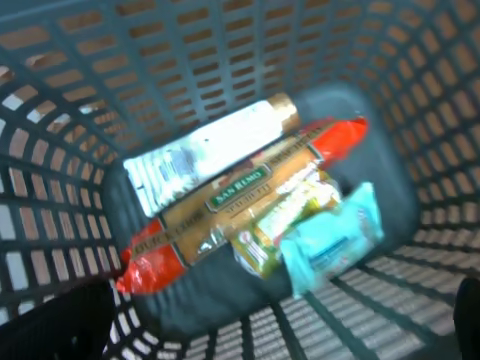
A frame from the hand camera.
Operator: Which way is the basket at x=478, y=150 from the gripper, left or right?
Robot: right
Operator: Which way is the red pack at x=229, y=195 from the gripper, left or right?
Robot: left
